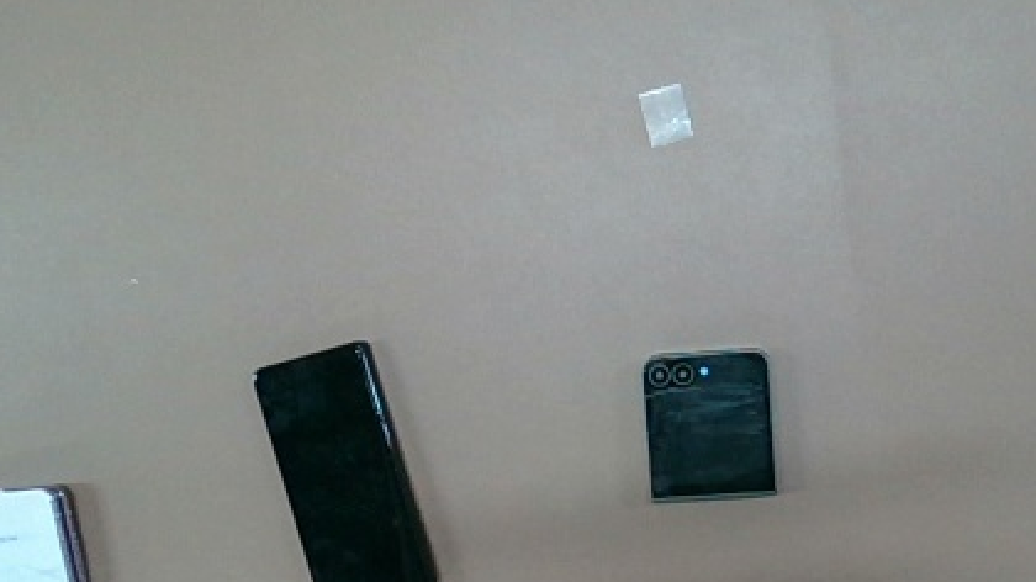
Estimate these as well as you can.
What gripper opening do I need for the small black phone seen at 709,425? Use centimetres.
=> Maybe 7.0 cm.
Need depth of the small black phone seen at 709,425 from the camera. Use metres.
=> I'd estimate 0.546 m.
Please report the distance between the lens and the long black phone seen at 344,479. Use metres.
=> Its depth is about 0.567 m.
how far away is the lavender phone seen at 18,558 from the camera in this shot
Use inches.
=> I'd estimate 23.0 in.
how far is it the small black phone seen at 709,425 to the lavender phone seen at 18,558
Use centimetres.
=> Roughly 43.3 cm.
